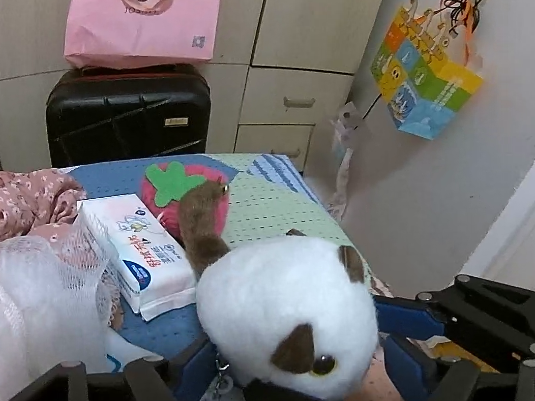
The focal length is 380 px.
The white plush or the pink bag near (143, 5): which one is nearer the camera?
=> the white plush
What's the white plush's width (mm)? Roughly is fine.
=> Roughly 74 mm.
